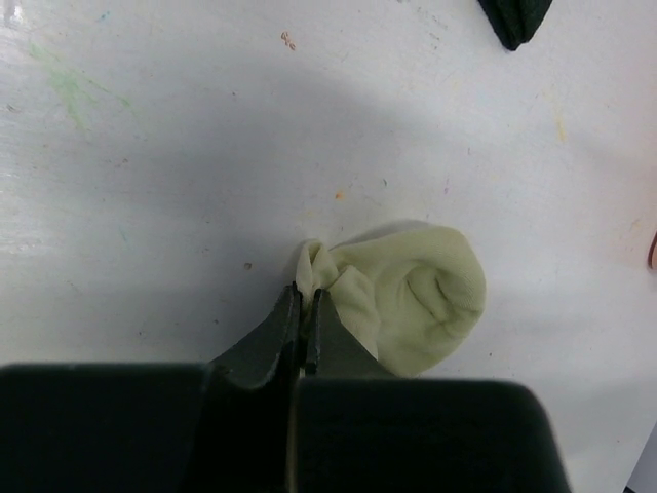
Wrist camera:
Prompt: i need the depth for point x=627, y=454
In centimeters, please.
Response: 49.3

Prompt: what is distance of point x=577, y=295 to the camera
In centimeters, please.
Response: 28.6

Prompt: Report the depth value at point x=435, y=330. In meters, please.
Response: 0.181

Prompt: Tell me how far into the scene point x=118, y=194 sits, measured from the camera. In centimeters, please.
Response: 11.5

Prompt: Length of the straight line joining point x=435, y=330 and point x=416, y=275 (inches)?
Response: 1.1

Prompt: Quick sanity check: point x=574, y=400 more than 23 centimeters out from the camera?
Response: Yes.

